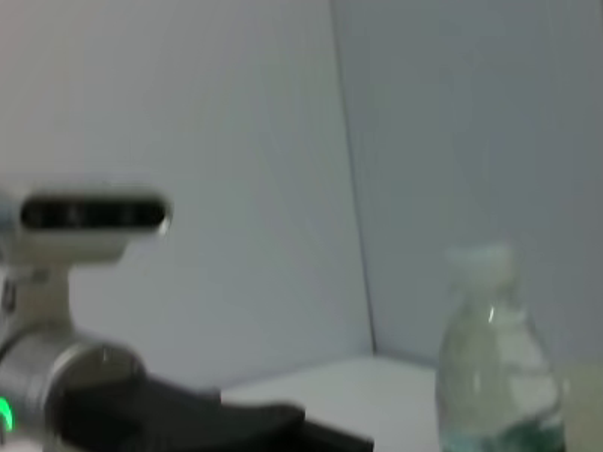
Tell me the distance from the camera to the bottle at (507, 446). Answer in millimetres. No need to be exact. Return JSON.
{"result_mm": 416}

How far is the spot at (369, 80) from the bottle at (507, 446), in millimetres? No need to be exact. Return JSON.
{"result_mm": 613}

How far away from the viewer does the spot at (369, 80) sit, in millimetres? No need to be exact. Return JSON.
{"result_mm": 971}

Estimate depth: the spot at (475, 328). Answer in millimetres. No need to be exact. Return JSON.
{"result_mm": 428}

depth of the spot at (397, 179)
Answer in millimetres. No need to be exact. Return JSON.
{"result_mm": 950}

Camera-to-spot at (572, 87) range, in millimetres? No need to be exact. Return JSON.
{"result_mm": 714}

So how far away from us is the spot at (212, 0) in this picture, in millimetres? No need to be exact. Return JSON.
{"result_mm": 958}

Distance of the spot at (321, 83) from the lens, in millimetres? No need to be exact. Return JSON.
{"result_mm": 1013}

